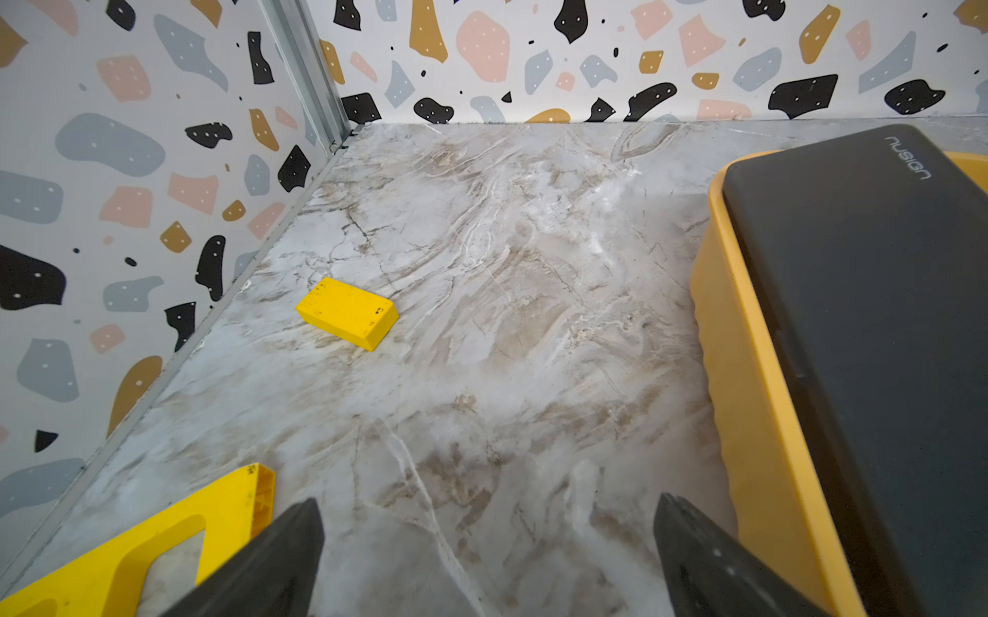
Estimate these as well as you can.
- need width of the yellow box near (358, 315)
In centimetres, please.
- 3.3 cm.
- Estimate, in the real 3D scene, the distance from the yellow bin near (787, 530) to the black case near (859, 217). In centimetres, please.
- 11.3 cm.
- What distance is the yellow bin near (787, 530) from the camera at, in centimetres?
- 10.1 cm.
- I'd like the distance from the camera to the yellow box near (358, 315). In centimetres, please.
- 22.0 cm.
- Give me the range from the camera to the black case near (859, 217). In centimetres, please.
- 13.2 cm.
